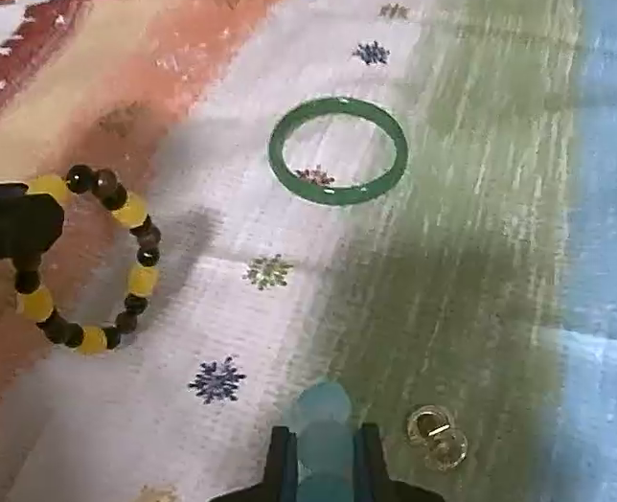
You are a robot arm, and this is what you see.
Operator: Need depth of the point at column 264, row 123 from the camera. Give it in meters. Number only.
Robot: 0.335
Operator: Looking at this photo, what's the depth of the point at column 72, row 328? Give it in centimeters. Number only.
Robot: 20.3
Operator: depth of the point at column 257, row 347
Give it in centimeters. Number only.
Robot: 24.7
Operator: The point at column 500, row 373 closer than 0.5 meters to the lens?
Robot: yep
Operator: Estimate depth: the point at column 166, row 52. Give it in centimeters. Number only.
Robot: 39.9
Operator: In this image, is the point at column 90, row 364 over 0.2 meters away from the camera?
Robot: yep
